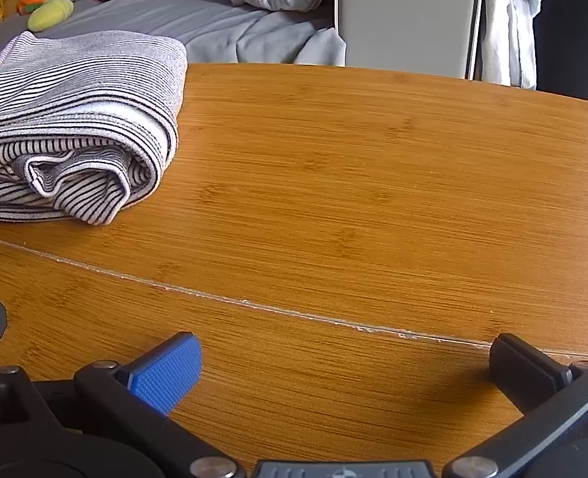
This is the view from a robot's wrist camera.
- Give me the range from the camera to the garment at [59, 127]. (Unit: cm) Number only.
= 20.0
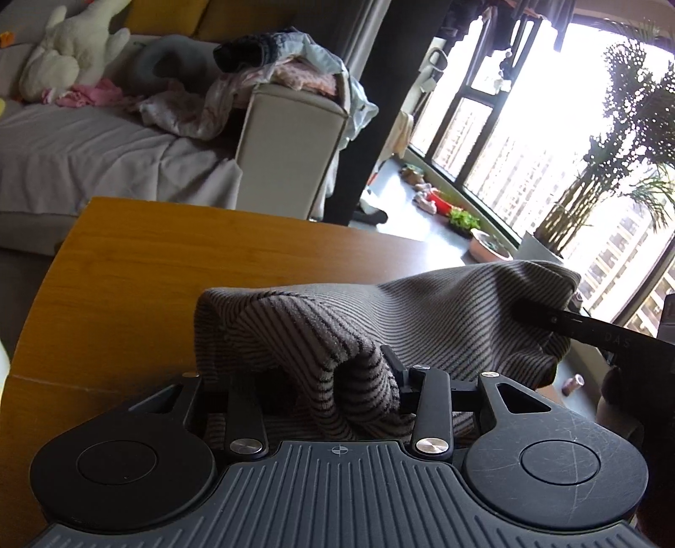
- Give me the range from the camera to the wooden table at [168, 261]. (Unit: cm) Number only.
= 28.7
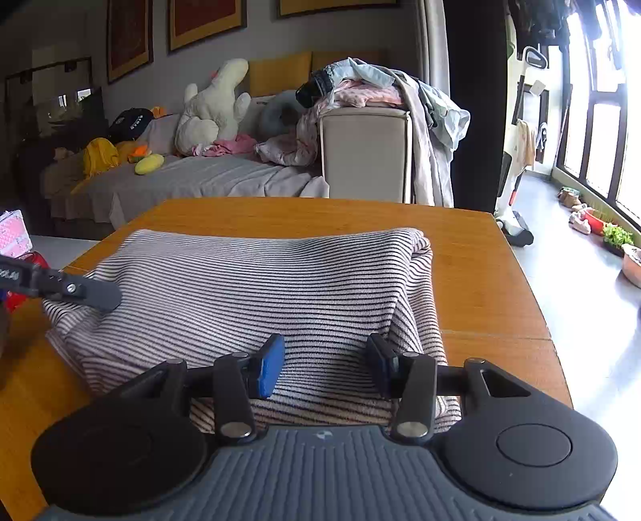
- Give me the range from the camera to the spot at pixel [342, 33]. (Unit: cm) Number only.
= 123.8
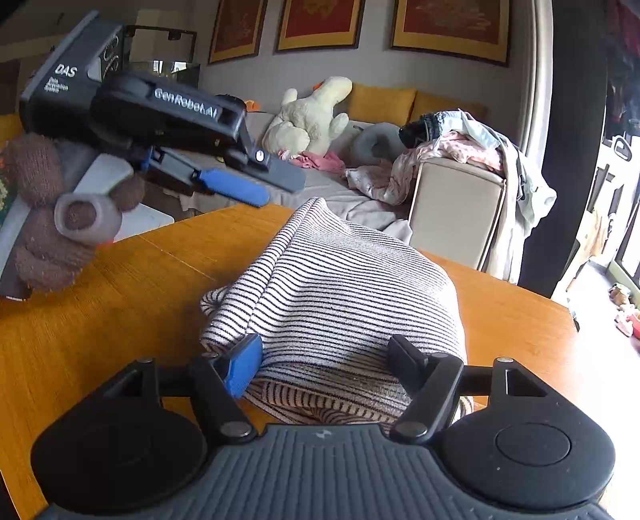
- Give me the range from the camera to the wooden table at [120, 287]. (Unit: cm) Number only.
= 26.0
